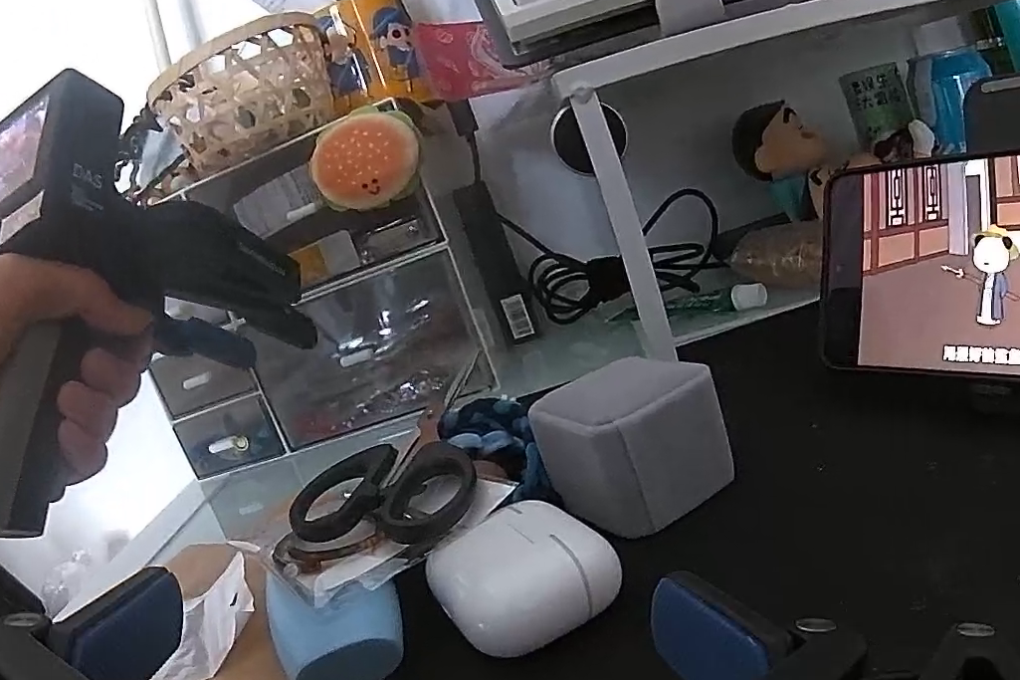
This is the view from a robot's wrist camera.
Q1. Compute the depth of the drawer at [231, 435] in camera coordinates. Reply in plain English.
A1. The depth is 48.6 cm.

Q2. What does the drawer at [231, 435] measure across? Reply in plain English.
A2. I'd estimate 4.4 cm.

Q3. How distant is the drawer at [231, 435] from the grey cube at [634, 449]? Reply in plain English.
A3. Estimated: 33.4 cm.

